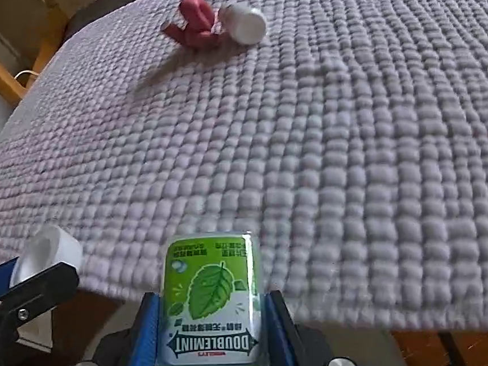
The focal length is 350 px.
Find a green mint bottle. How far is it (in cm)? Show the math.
Pixel: (211, 321)
Opposite edges: (161, 323), (261, 321)
Apparent span = sqrt((261 - 161)^2 + (323 - 321)^2) = 100 px
Physical span ≈ 3.2 cm
Distance from the camera = focal length * physical span / apparent span = 350 * 3.2 / 100 = 11.2 cm
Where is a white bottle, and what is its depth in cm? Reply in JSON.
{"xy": [245, 20], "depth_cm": 24.2}
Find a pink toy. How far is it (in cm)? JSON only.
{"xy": [194, 23], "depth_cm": 26.0}
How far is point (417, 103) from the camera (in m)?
0.17
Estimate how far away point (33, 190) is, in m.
0.29
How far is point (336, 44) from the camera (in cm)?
21.9
